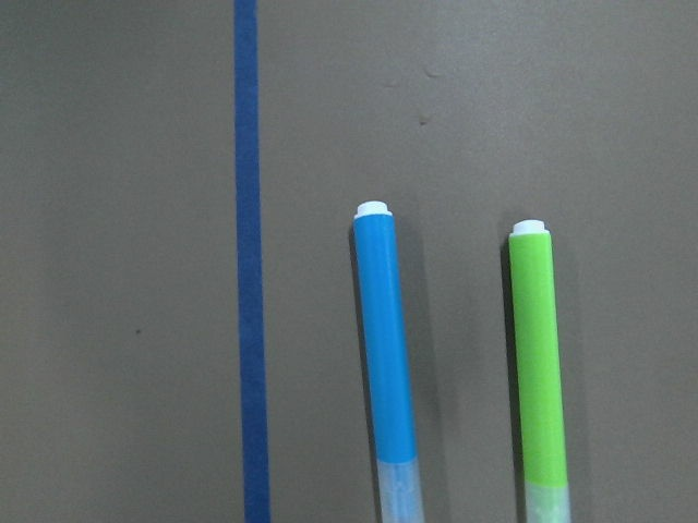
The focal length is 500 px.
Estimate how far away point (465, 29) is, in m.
0.215
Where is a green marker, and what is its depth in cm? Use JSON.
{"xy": [529, 240], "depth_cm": 19.0}
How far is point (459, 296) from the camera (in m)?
0.202
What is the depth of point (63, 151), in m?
0.215
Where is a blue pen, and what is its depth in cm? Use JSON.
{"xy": [374, 226], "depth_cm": 19.2}
